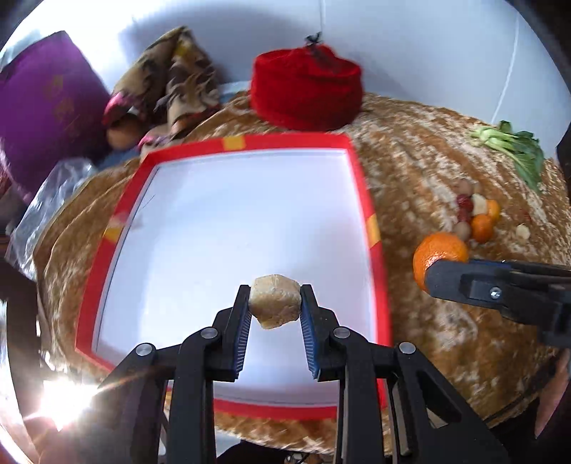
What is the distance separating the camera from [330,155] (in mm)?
236

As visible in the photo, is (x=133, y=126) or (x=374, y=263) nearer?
(x=374, y=263)

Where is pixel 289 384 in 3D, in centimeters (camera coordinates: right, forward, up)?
(0.9, 13.3, -10.9)

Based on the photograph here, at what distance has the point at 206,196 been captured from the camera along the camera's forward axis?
0.224m

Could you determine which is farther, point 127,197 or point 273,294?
point 127,197

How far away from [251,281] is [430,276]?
0.436 ft

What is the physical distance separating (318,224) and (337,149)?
101mm

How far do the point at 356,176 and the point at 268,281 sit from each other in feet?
0.494

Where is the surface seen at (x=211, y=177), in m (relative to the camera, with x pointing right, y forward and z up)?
(-0.074, 0.238, 0.066)

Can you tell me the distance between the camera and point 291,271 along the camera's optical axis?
177 millimetres

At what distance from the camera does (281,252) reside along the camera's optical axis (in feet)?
0.610

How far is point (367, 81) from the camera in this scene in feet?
1.039

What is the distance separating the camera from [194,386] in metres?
0.051

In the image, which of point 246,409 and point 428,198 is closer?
point 246,409

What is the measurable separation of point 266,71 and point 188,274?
0.259 m

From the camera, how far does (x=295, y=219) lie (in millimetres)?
200

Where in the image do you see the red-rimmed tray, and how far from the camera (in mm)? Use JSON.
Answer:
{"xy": [333, 214], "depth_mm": 199}

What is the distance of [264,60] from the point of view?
22.9cm
